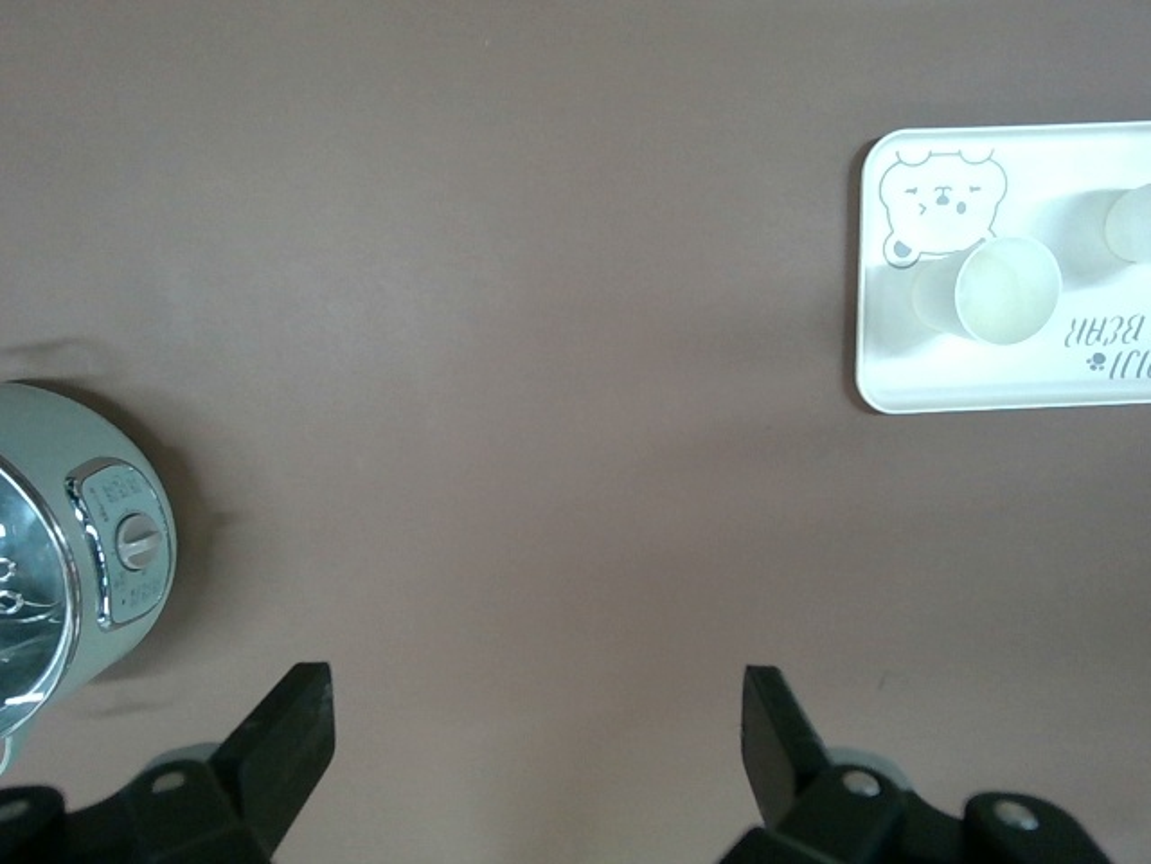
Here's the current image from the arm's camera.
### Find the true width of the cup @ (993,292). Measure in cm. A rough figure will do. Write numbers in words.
seven centimetres

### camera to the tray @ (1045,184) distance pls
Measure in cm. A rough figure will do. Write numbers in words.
fifty-five centimetres

